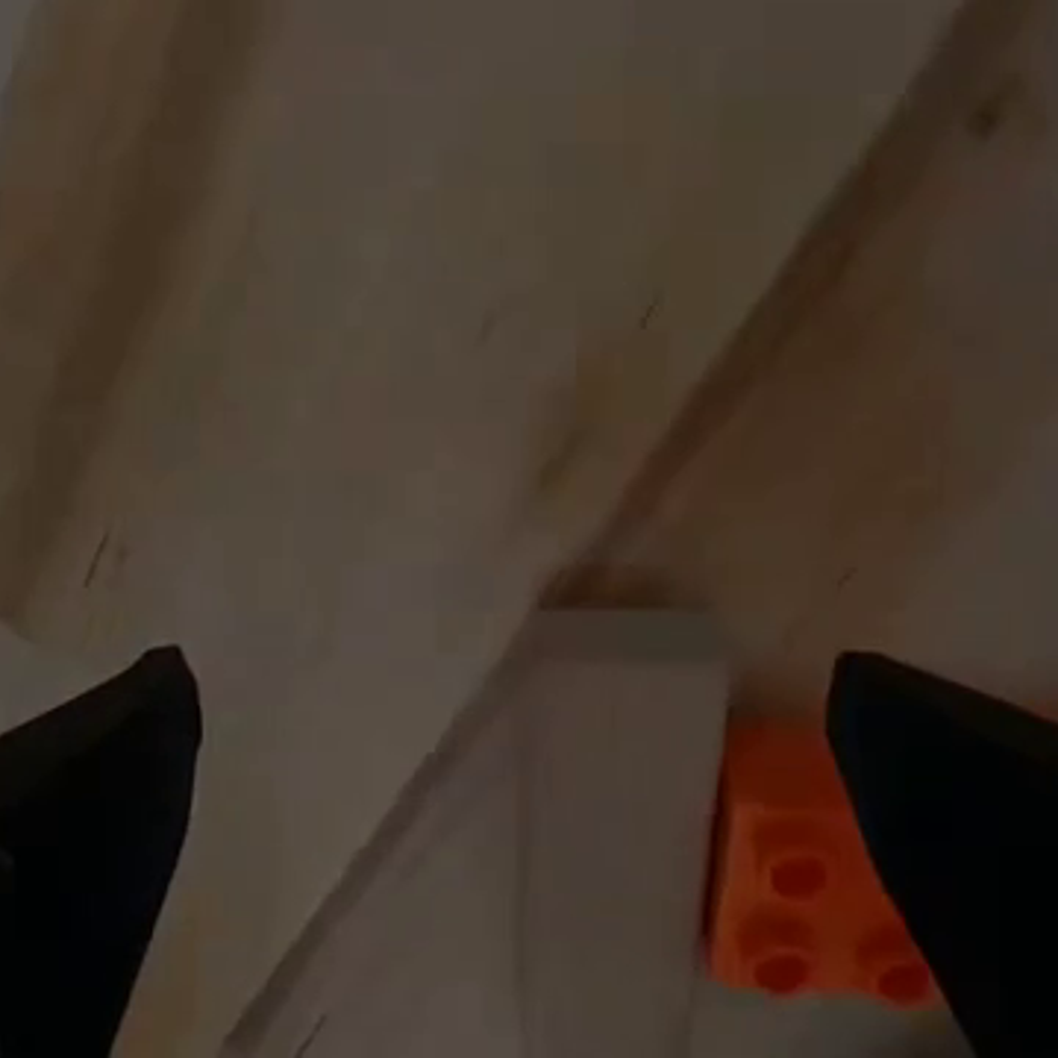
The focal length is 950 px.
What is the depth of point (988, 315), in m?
0.115
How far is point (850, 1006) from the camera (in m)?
0.158
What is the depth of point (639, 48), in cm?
10.8
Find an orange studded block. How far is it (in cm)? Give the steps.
Location: (809, 936)
Opposite edges: (822, 736), (822, 991)
Apparent size = 991 - 736 = 255 px
Physical size: about 3.5 cm
Distance from the camera = focal length * physical size / apparent size = 950 * 3.5 / 255 = 13.0 cm
